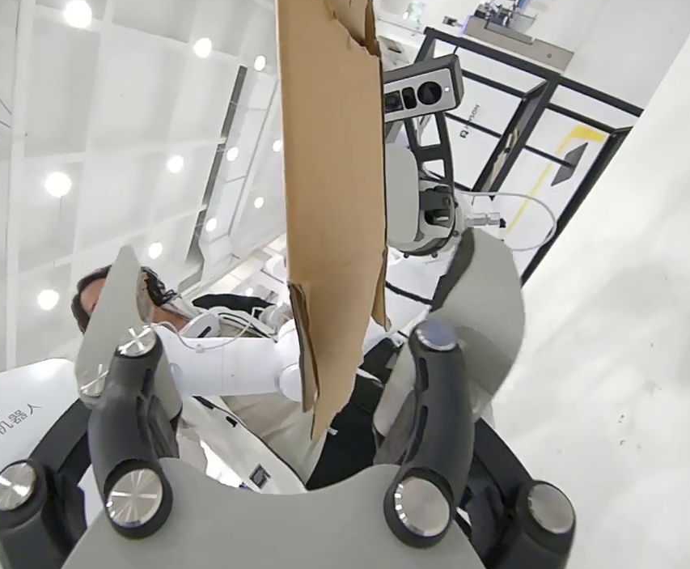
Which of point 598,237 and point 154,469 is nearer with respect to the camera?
point 154,469

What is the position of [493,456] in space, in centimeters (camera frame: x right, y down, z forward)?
(3.1, 3.7, 9.2)

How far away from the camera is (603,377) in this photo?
0.390 metres

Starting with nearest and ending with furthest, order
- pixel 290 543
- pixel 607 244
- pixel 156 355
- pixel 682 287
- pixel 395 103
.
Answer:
pixel 290 543 < pixel 156 355 < pixel 395 103 < pixel 682 287 < pixel 607 244

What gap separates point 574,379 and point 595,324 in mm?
61

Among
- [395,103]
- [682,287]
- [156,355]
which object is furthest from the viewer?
[682,287]

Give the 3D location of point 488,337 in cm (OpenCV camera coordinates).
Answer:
(3.5, 1.3, 10.4)

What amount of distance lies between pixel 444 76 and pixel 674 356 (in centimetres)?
27.4

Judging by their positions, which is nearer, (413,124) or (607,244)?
(413,124)

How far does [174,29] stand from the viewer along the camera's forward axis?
3.708 m

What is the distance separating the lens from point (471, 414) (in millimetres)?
86

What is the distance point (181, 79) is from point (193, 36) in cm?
50.6

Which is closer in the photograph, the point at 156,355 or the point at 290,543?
the point at 290,543

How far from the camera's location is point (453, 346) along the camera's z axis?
0.317ft

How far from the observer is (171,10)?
357.8 cm

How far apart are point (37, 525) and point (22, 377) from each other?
0.482m

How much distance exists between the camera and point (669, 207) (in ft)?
1.288

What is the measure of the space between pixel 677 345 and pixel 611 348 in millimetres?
77

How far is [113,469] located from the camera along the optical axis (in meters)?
0.066

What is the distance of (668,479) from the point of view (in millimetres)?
276

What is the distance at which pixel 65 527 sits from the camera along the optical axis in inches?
2.77

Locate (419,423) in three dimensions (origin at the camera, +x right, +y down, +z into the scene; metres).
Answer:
(0.014, 0.027, 0.082)

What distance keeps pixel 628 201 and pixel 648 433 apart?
279 mm
